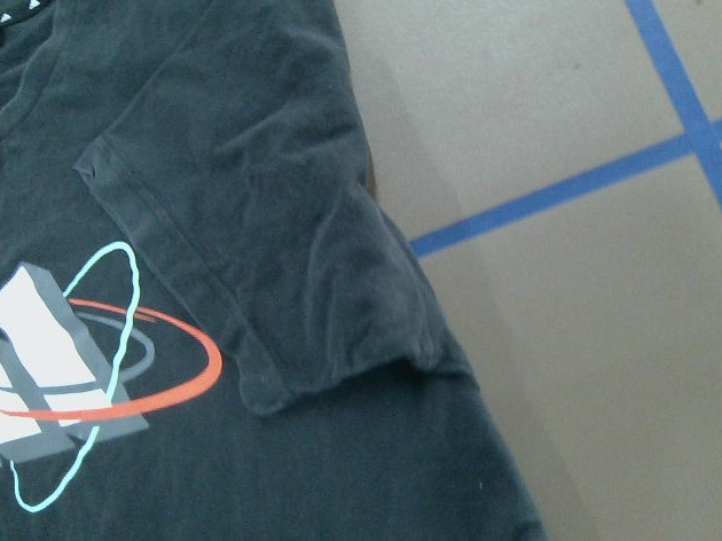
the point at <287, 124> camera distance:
26.1 centimetres.
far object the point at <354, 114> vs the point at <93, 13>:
The point at <93, 13>.
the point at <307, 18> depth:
26.2 centimetres.
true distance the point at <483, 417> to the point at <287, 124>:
16.6 centimetres.
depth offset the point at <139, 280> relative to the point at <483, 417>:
5.8 centimetres.
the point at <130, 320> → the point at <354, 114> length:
16.6 centimetres.
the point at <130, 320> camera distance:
29.2 centimetres.
